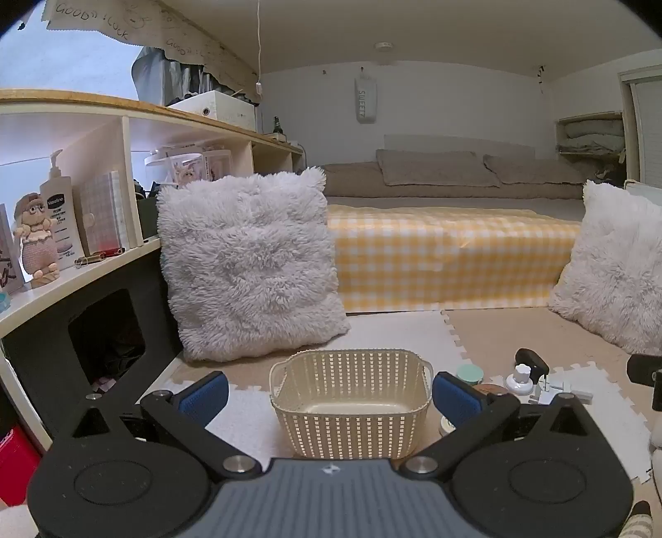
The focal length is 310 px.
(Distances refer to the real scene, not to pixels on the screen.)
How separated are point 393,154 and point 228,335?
1693 millimetres

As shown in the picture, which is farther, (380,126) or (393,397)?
(380,126)

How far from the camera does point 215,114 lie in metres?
0.764

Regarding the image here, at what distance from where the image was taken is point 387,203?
1.628 m

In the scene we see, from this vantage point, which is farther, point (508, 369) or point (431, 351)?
point (431, 351)

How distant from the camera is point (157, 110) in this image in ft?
1.530

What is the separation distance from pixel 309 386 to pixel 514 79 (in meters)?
2.479

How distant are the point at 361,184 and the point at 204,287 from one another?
53.50 inches

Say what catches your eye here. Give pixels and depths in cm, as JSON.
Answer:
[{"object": "cream lattice basket", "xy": [350, 404], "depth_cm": 46.4}]

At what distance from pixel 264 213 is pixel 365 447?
0.440 m

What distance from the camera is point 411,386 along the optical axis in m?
0.428

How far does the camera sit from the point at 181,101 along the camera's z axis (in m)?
0.751

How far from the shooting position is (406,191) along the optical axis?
1.630 meters

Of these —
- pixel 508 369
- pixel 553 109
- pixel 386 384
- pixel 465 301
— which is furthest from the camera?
pixel 553 109

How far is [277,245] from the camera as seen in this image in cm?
56.1

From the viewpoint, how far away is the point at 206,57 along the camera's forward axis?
101.7 centimetres

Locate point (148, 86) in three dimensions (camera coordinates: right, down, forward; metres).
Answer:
(-0.696, -0.827, 0.815)

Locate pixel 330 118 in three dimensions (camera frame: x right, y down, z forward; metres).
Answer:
(0.003, -1.242, 1.829)
